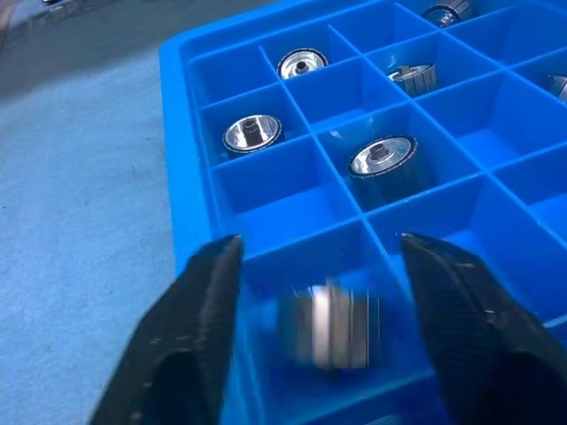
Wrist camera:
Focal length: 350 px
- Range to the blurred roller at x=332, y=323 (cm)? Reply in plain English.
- The photo places the blurred roller at x=332, y=323 at a depth of 11.8 cm.
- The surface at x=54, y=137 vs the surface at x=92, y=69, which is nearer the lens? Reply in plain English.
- Checking the surface at x=54, y=137 against the surface at x=92, y=69, the one with less depth is the surface at x=54, y=137.
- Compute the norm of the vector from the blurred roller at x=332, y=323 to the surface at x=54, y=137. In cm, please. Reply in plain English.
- The real-world distance between the blurred roller at x=332, y=323 and the surface at x=54, y=137 is approximately 33.1 cm.
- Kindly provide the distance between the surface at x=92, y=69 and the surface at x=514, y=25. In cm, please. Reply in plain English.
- The vector from the surface at x=92, y=69 to the surface at x=514, y=25 has a length of 40.6 cm.
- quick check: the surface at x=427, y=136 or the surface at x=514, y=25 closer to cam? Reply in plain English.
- Between the surface at x=427, y=136 and the surface at x=514, y=25, the lens is nearest to the surface at x=427, y=136.
